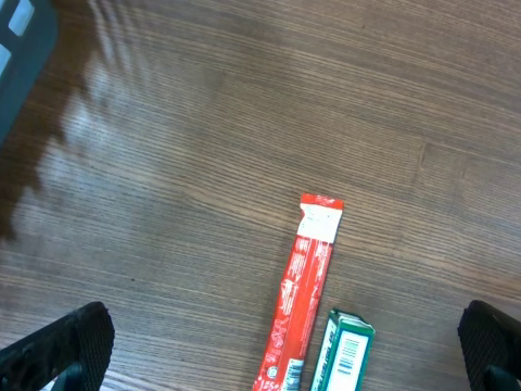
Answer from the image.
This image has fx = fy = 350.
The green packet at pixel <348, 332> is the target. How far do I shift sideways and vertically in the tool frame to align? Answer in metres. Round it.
0.04 m to the right, 0.10 m down

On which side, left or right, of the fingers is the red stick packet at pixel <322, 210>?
Right

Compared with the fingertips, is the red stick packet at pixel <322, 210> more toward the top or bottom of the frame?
Top

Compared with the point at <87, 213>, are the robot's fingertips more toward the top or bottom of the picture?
Bottom

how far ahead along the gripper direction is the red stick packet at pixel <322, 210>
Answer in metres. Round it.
Around 0.15 m

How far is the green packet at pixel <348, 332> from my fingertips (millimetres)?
Around 145 mm

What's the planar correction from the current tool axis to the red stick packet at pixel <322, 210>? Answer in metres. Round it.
0.03 m to the right, 0.05 m down

